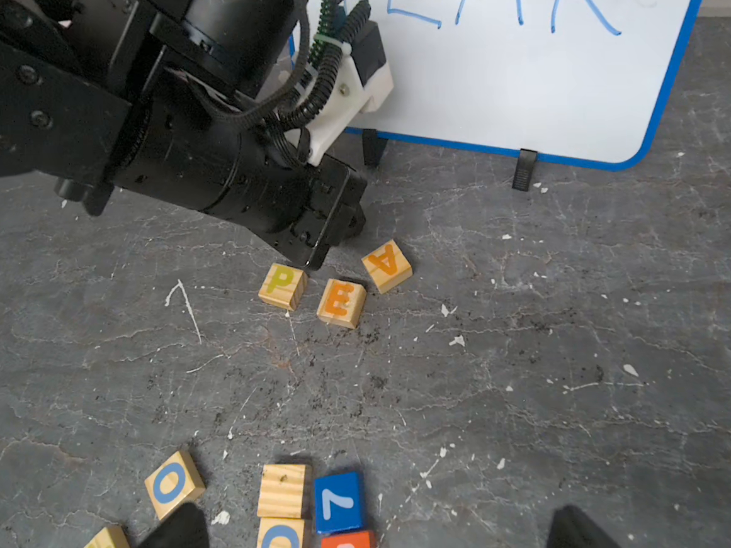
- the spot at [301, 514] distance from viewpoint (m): 0.264
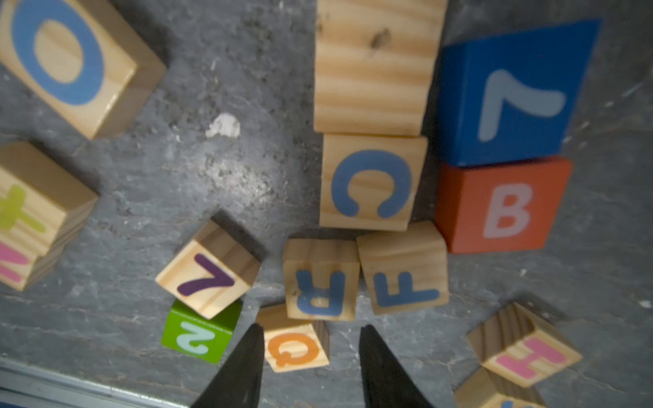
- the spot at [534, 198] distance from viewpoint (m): 0.069
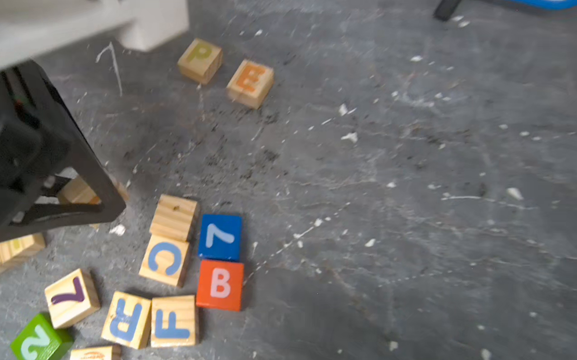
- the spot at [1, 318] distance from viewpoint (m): 0.183
